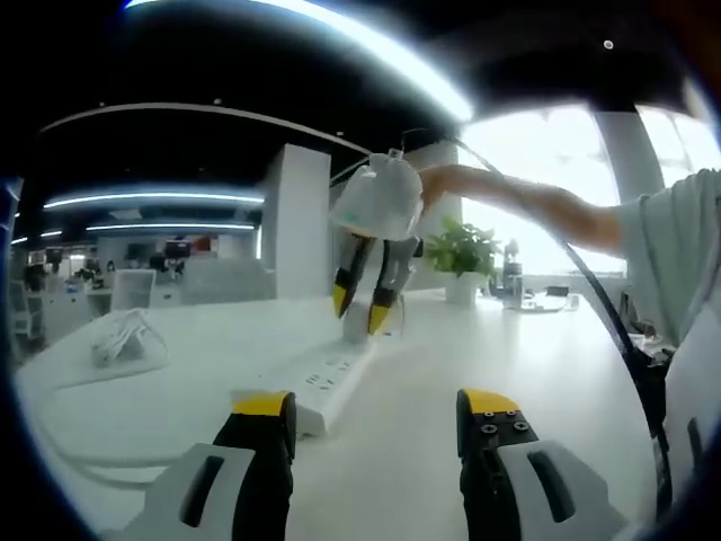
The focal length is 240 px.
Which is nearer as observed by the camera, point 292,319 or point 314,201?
point 292,319

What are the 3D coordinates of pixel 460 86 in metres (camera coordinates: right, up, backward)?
(0.796, 1.750, -1.477)

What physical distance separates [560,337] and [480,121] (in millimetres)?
2421

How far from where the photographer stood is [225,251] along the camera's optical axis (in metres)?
3.982

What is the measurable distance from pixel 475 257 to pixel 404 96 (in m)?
1.908

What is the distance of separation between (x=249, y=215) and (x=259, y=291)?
3750mm

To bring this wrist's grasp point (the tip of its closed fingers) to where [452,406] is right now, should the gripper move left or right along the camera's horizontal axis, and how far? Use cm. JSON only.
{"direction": "right", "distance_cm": 8.0}

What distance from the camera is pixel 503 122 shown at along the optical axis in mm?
1685

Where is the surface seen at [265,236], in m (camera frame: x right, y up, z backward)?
(-1.251, 0.545, -2.593)

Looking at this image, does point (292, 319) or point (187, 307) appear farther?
point (187, 307)

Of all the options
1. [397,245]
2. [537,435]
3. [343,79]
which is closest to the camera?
[537,435]

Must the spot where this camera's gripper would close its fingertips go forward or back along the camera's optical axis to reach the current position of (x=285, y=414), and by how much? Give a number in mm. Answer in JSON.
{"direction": "back", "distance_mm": 43}

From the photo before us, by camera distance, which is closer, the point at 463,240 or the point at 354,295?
the point at 354,295

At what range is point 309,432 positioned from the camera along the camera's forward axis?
152 millimetres

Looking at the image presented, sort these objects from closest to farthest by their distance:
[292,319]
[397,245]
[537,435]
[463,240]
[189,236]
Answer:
1. [537,435]
2. [397,245]
3. [292,319]
4. [463,240]
5. [189,236]

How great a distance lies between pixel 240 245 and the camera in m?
4.181

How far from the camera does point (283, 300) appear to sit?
982mm

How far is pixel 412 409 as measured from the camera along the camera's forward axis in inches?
7.72

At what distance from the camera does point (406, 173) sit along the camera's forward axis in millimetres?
182

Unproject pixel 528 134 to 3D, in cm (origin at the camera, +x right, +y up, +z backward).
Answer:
(148.4, 138.7, -155.0)

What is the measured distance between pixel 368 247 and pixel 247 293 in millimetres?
997

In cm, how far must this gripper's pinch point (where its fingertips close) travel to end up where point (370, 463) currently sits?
7.0

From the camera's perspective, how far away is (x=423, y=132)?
2.295m

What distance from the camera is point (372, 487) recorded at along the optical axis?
102 mm

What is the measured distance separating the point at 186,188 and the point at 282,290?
268.0 cm

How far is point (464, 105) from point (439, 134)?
0.515 meters

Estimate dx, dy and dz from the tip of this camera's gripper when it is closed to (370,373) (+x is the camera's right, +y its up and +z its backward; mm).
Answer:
(1, -63, -157)
